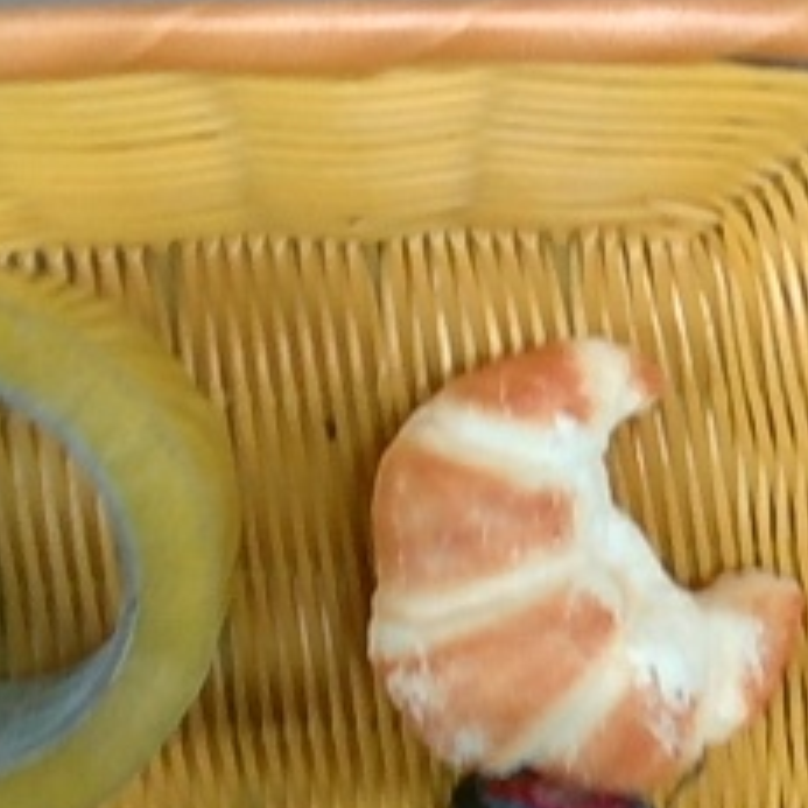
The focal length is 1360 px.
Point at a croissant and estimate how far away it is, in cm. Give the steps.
Position in the image: (533, 641)
Endpoints: (435, 397), (680, 776)
Apparent size = sqrt((680 - 435)^2 + (776 - 397)^2) = 451 px
Physical size: about 9.4 cm
Distance from the camera = focal length * physical size / apparent size = 1360 * 9.4 / 451 = 28.3 cm
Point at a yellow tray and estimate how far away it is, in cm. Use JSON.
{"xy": [348, 197], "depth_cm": 26.7}
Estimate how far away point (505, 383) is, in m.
0.269
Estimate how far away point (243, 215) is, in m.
0.277
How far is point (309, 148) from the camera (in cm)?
24.8
